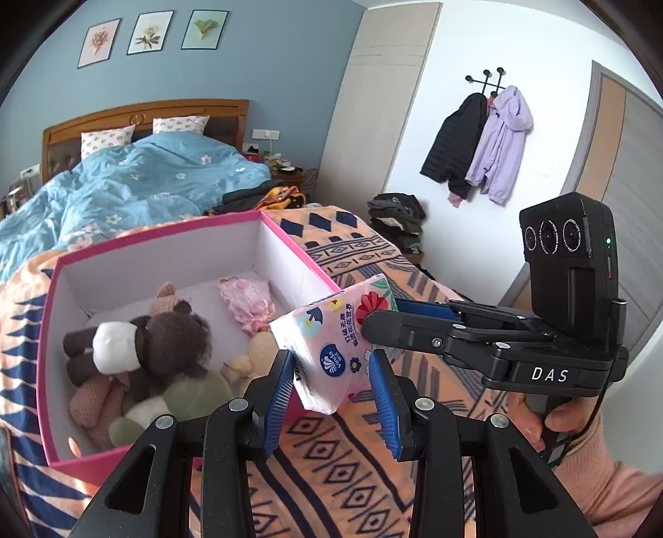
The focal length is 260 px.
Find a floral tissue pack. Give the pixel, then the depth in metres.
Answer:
(331, 343), 0.117 metres

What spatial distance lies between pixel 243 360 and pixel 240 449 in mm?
187

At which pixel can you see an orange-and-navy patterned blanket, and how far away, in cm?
(352,467), 21.2 cm

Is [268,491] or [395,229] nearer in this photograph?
[268,491]

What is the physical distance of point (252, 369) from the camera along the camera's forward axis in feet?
0.786

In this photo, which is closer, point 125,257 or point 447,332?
point 447,332

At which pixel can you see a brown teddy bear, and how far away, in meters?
[137,343], 0.158 meters

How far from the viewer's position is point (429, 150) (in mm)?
1436

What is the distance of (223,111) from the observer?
1.465 m

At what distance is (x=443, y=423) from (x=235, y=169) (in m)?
1.428

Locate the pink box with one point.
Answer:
(49, 372)

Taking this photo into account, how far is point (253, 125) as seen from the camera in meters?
1.726

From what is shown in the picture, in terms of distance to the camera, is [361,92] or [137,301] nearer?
[137,301]

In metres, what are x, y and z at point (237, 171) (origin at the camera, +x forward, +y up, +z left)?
(1.150, 0.624, 0.497)

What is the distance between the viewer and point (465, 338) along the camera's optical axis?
103mm

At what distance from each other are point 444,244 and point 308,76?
1815 millimetres

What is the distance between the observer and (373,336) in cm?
12.6

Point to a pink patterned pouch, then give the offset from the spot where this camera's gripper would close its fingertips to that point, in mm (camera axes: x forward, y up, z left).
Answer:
(246, 298), offset (180, 26, 110)

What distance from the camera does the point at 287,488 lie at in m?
0.181

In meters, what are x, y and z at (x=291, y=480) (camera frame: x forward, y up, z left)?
(0.189, -0.176, 0.039)

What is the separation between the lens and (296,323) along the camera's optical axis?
110 mm

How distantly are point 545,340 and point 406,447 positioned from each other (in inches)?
3.95
